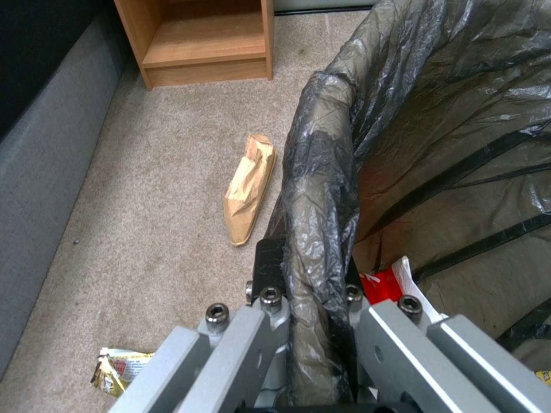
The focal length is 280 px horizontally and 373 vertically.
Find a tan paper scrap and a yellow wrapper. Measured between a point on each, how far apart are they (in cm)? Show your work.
Tan paper scrap: at (249, 187), depth ≈ 57.4 cm
Yellow wrapper: at (118, 370), depth ≈ 44.2 cm
Gap in the image plane ≈ 29.7 cm
Depth gap = 57.4 − 44.2 = 13.2 cm
Distance = √(gap in the image plane² + depth gap²) = √(29.7² + 13.2²) = 32.5 cm
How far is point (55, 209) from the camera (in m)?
0.599
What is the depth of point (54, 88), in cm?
61.2
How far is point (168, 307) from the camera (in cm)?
52.5
